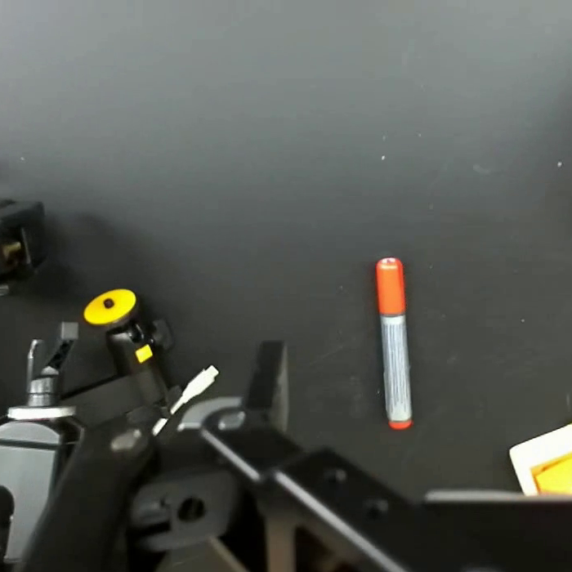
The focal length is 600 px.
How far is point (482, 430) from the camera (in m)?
0.469
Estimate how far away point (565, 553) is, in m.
0.085
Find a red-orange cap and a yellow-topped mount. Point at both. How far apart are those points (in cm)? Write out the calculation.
Red-orange cap: pixel (388, 266), depth ~ 40.9 cm
Yellow-topped mount: pixel (112, 305), depth ~ 38.9 cm
Difference in the image plane ~ 18.3 cm
Depth difference = 40.9 - 38.9 = 2.0 cm
Total distance = sqrt(difference in the image plane**2 + depth difference**2) = sqrt(18.3**2 + 2.0**2) = 18.4 cm
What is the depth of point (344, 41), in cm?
37.8
